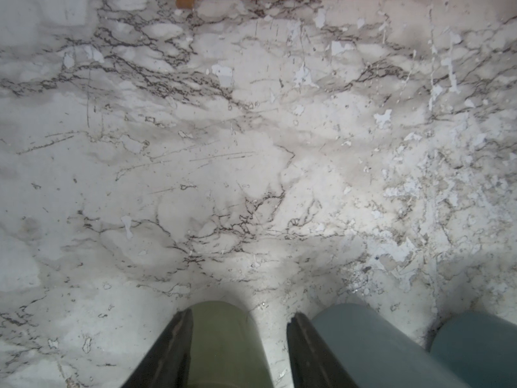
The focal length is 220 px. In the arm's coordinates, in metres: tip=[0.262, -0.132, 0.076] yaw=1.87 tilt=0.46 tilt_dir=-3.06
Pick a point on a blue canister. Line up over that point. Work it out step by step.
Blue canister: at (367, 343)
Where the gripper would land: (228, 268)
Error right in the image ≈ 0.076 m
Error up in the image ≈ -0.029 m
Image right, in the arm's axes = (cos(yaw), sin(yaw)) = (cos(1.87), sin(1.87)) = (-0.295, 0.956)
Image up, in the arm's axes = (-sin(yaw), cos(yaw)) = (-0.956, -0.295)
Move = error right × image right + error up × image up = 0.076 × (-0.295, 0.956) + (-0.029) × (-0.956, -0.295) = (0.005, 0.081) m
Target = tip + move = (0.262, -0.132) + (0.005, 0.081) = (0.267, -0.051) m
Distance to move = √(0.005² + 0.081²) = 0.081 m
Already lined up (within 0.02 m)? 0.081 ≥ 0.02, so no
